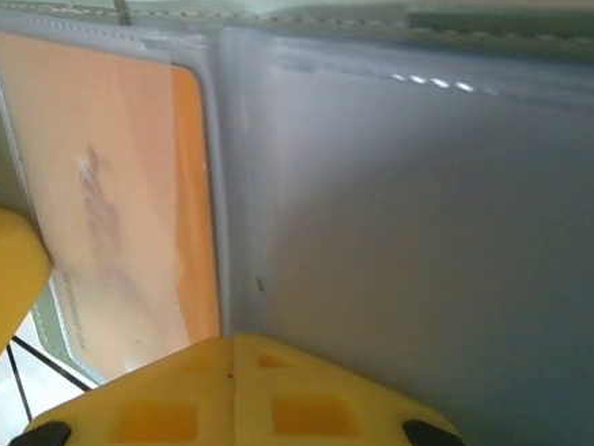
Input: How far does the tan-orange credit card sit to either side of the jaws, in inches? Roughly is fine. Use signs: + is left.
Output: 1
